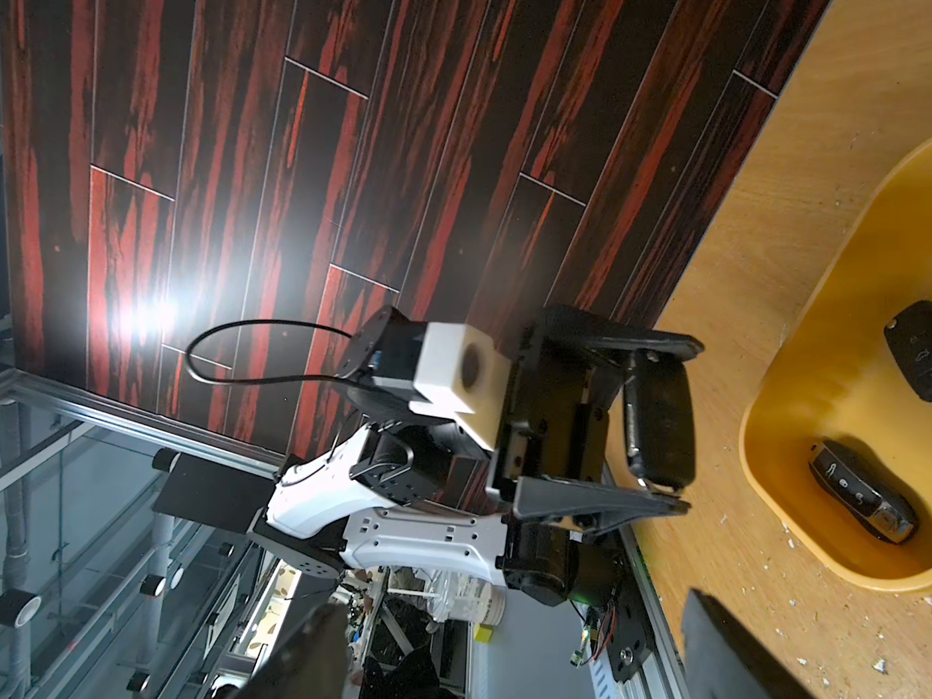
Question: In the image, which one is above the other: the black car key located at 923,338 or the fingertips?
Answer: The black car key located at 923,338.

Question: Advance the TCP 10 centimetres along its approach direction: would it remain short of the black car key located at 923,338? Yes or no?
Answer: Yes.

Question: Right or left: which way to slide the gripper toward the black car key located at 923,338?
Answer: Right.

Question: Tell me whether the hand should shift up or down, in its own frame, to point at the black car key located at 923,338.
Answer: Down.

